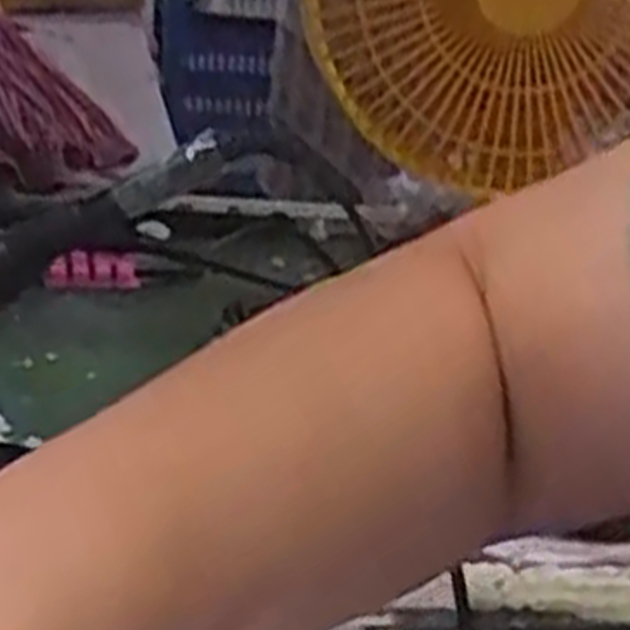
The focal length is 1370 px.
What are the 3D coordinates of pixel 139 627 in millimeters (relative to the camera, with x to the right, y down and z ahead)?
(-32, 57, 247)

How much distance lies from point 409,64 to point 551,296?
361mm

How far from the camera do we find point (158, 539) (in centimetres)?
25.4

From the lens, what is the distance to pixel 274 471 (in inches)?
11.37

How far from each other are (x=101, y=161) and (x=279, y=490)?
32.74 inches

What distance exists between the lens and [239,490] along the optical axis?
279 millimetres

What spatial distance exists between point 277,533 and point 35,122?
0.762 m

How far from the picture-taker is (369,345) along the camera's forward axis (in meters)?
0.337

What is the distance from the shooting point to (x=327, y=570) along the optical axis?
0.304 m

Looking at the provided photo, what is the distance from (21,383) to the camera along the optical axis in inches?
28.49

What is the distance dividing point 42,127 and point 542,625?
2.012 ft

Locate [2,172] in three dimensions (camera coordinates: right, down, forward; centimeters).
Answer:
(-22.0, -10.0, 97.8)

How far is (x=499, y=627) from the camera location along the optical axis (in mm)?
517

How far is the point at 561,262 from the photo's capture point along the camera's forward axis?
0.352 meters

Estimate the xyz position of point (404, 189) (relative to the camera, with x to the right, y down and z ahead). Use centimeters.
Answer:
(6.7, -9.3, 104.0)

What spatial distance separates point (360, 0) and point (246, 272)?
0.316 metres

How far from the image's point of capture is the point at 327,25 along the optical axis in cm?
67.1
